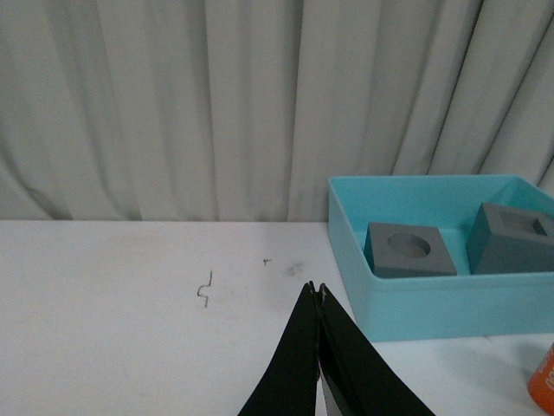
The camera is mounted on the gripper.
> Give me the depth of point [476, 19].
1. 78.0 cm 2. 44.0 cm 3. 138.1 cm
2.
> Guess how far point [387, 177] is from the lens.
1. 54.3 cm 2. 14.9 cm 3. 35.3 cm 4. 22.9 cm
1.
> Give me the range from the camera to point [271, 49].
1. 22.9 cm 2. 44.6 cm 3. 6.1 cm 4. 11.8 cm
2.
